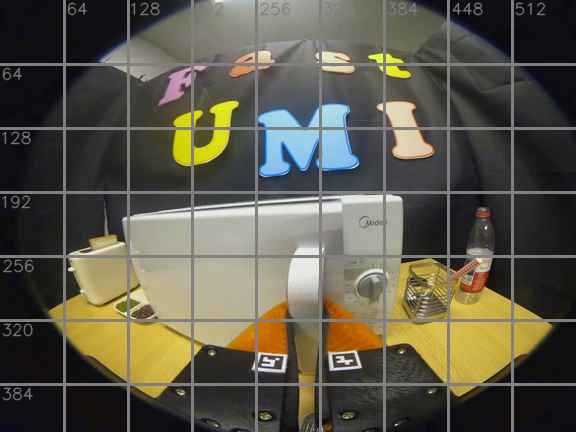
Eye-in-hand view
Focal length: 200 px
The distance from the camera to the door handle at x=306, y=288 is 11.1 centimeters.
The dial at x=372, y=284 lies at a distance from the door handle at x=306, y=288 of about 12.6 centimeters.
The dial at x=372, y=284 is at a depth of 19.6 centimeters.
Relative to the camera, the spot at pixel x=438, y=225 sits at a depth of 50.3 centimeters.
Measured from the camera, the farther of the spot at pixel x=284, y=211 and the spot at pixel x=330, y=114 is the spot at pixel x=330, y=114.
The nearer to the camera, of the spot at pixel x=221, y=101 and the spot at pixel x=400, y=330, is the spot at pixel x=400, y=330.
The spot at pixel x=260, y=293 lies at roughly 14.7 centimeters from the camera.
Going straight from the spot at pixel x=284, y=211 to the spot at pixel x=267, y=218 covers 1.3 centimeters.
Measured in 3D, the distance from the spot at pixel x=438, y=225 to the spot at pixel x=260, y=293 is 62.3 centimeters.
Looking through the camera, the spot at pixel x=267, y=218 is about 14.0 centimeters away.
